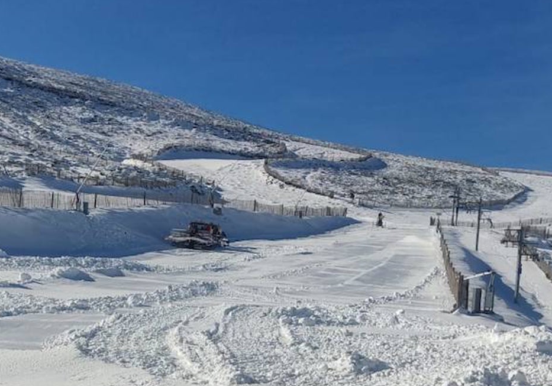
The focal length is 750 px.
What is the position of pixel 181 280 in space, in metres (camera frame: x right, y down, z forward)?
(-3.25, 3.03, 25.74)

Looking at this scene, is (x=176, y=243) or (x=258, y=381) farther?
(x=176, y=243)

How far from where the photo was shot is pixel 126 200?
5095 cm

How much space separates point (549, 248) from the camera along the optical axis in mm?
60924

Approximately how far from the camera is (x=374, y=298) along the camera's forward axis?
2340cm

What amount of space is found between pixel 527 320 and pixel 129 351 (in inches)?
555

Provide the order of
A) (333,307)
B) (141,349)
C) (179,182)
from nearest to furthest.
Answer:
1. (141,349)
2. (333,307)
3. (179,182)

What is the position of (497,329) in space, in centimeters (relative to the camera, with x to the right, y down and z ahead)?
(484, 299, 1643)

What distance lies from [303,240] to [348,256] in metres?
13.0

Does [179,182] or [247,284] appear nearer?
[247,284]

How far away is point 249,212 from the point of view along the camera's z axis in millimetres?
58290

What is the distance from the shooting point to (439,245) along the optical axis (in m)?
47.2

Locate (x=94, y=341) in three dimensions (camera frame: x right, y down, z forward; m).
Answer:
(-3.27, 2.68, 13.39)

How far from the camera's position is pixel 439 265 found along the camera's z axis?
121 ft

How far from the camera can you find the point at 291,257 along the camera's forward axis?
37645 mm

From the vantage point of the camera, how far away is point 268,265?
33.2 metres

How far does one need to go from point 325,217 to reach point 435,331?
166ft

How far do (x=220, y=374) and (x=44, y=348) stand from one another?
377 centimetres

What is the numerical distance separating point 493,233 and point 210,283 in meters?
49.4

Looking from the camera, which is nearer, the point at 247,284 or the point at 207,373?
the point at 207,373

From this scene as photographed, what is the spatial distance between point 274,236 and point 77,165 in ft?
87.2

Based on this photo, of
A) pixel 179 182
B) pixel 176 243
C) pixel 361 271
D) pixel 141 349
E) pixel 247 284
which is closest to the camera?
pixel 141 349

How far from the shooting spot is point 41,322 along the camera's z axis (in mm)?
15622
